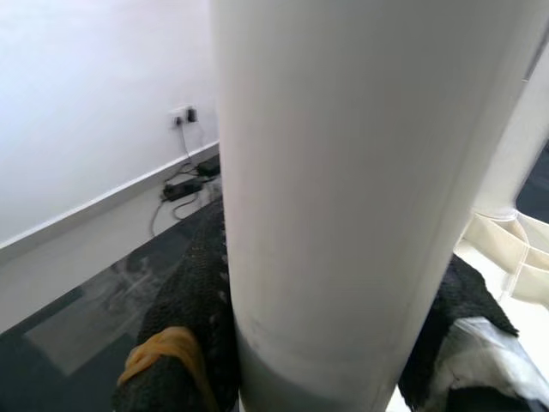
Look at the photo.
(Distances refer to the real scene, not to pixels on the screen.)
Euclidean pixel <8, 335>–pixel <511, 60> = 33.5cm
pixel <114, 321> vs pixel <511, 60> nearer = Pixel <511, 60>
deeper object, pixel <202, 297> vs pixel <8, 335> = Pixel <8, 335>
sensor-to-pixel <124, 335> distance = 25.9cm
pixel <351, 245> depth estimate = 5.2cm
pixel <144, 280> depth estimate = 30.1cm
